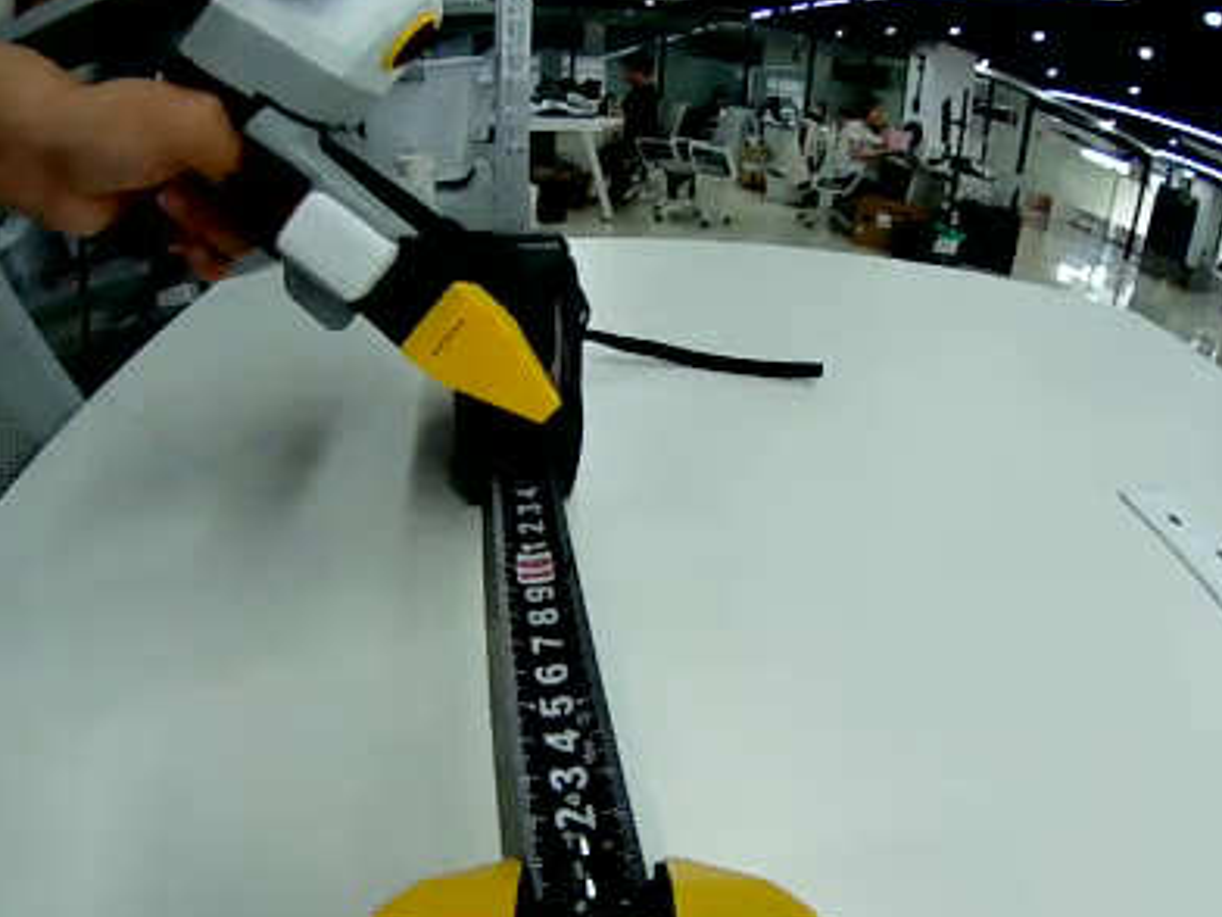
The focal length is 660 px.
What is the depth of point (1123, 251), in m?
3.781
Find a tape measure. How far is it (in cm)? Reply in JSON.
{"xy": [568, 818], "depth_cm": 12.1}
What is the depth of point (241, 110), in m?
0.144
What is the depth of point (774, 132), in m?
4.429
